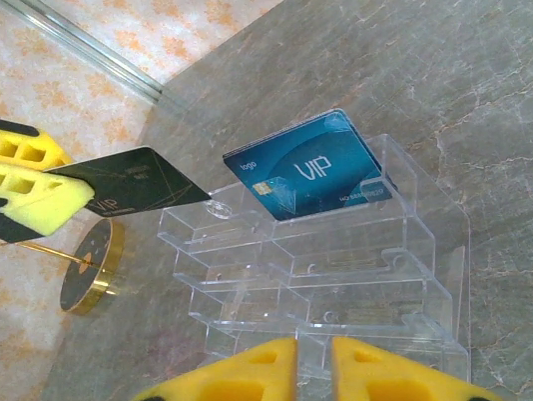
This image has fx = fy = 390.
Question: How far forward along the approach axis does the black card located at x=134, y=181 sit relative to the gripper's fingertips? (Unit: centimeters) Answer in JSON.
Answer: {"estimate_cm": 12.4}

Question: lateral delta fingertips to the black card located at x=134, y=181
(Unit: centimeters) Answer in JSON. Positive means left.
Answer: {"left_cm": 9.6}

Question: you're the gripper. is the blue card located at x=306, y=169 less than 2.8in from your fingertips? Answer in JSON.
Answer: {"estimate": false}

